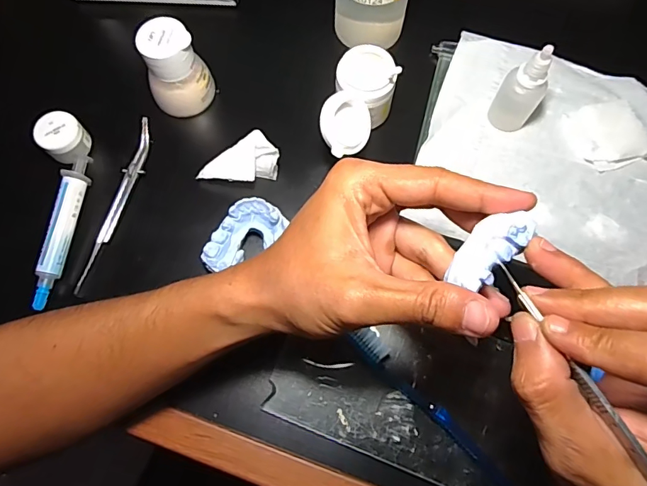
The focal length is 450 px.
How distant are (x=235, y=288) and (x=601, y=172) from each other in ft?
0.959

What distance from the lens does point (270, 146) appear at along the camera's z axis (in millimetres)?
336

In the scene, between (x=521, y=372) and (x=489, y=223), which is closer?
(x=521, y=372)

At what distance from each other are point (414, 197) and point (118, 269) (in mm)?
233

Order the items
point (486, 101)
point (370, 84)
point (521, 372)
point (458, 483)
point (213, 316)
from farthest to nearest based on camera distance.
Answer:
point (486, 101) > point (370, 84) > point (458, 483) > point (213, 316) > point (521, 372)

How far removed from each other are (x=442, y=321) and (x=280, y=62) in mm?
614

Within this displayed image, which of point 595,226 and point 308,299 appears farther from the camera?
point 595,226

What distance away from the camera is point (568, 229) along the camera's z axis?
330 millimetres

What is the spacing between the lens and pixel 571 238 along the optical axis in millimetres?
328

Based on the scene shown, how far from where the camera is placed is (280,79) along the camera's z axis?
2.358ft

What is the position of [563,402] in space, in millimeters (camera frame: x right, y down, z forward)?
(95, 63, 179)

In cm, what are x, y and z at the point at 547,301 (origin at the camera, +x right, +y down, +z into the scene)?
(9.5, 2.5, 19.1)

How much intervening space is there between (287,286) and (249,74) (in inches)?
21.70

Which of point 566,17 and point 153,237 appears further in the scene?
point 566,17

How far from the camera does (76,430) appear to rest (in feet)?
0.856

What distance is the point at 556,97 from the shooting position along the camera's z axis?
0.368 metres

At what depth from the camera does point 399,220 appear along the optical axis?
0.809 feet

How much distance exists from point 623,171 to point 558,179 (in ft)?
0.165

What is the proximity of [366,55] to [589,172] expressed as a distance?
19.2 cm

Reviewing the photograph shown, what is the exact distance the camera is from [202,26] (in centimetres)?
42.7

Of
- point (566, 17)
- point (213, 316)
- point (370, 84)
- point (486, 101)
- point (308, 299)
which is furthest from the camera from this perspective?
point (566, 17)

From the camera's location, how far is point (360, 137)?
335 mm

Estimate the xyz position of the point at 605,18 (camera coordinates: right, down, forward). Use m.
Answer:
(0.289, -0.230, 0.464)
